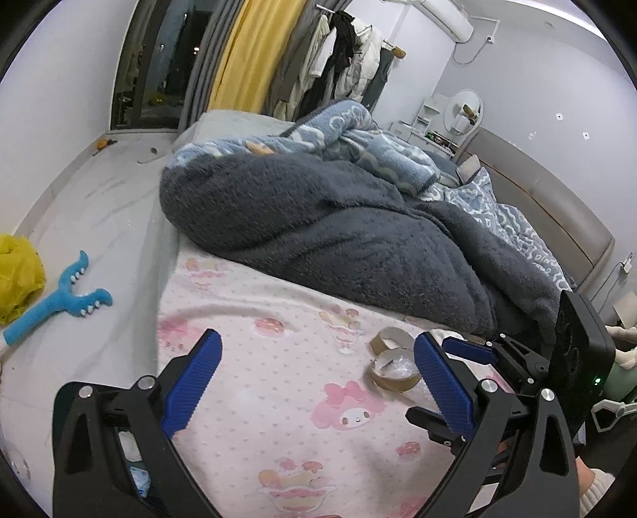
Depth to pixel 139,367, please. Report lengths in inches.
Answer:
roughly 19.2in
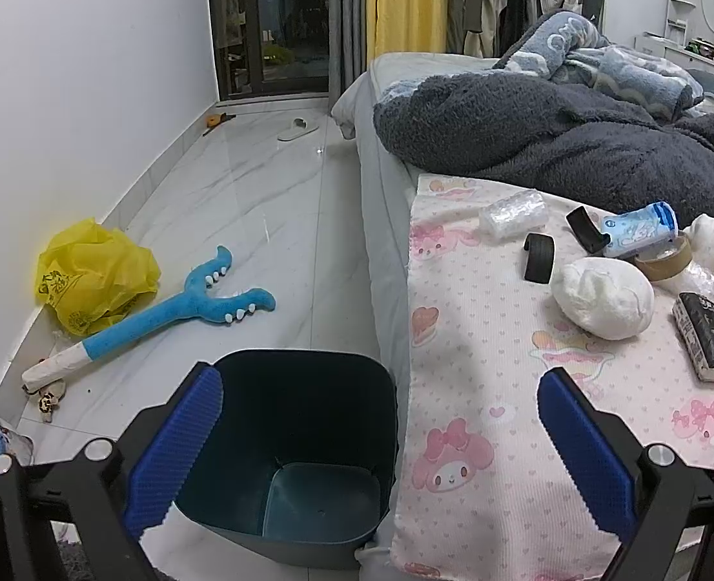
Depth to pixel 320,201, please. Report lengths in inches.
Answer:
roughly 51.0in
